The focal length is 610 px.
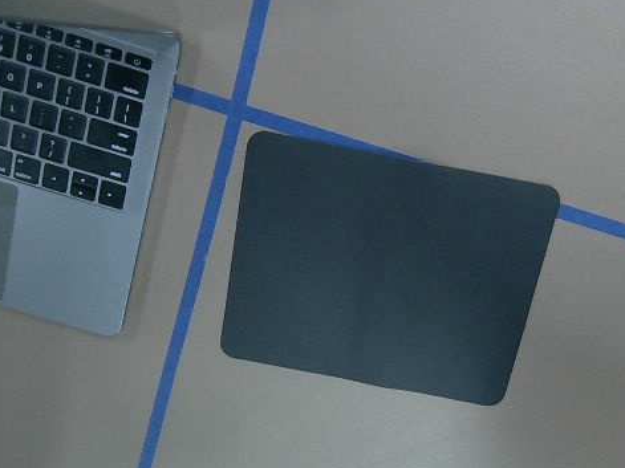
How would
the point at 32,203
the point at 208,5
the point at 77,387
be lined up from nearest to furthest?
the point at 208,5
the point at 32,203
the point at 77,387

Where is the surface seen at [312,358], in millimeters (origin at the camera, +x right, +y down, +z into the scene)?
(0, 91, 442)

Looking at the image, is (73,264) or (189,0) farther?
(73,264)

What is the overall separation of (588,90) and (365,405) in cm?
26.4

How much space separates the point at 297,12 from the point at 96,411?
32.5cm

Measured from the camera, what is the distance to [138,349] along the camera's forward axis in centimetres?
45.4

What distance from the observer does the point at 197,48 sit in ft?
1.304

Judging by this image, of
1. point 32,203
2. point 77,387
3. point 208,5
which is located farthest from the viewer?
point 77,387

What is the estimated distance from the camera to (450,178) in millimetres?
402

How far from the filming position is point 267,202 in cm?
41.7

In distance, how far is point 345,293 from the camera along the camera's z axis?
1.404 feet

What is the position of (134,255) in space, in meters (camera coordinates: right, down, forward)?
(-0.122, 0.015, 0.428)

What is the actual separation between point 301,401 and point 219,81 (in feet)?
0.767

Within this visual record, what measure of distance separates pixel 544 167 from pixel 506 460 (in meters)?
0.221

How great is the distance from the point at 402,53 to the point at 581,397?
0.896 ft

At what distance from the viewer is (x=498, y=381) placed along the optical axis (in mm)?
433

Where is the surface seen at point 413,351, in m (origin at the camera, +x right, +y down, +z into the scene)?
(0.072, 0.085, 0.434)

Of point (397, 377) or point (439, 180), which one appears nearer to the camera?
point (439, 180)

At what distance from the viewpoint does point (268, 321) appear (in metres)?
0.439

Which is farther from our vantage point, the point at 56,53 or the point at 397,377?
the point at 397,377

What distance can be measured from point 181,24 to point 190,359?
23.2 centimetres

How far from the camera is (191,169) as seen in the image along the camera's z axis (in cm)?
41.7

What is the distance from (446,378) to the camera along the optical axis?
0.436 metres
